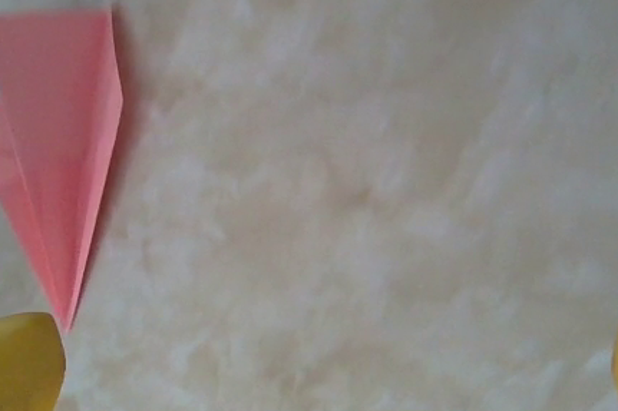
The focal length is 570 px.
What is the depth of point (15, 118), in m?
0.338
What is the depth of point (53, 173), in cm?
33.8
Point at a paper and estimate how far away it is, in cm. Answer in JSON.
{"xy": [43, 152], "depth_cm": 33.9}
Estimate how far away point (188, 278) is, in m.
0.297
